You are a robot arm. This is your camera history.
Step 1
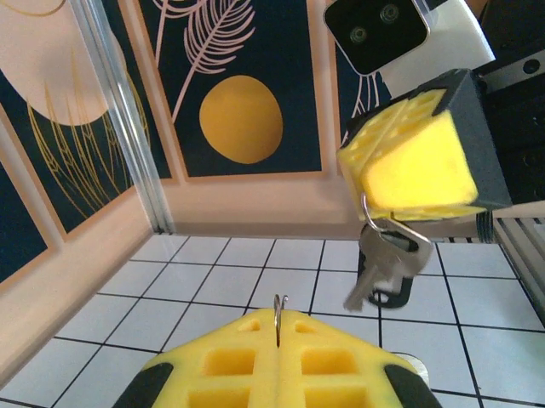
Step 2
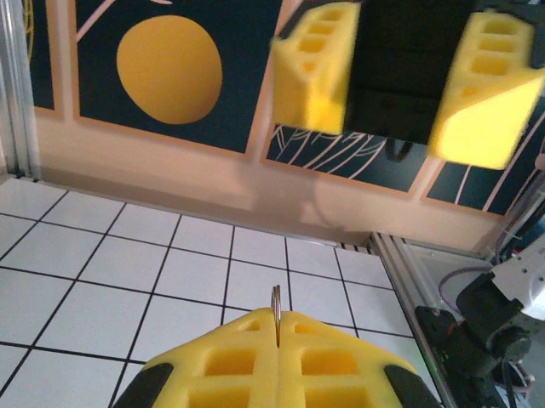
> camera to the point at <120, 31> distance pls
53.6cm
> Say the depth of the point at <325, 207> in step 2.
72.2cm
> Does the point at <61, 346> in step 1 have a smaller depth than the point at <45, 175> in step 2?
yes
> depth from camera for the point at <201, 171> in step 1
76.4cm
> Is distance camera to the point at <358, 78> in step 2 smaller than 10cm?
no
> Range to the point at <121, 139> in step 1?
73.3cm
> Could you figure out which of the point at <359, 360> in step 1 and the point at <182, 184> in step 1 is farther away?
the point at <182, 184> in step 1
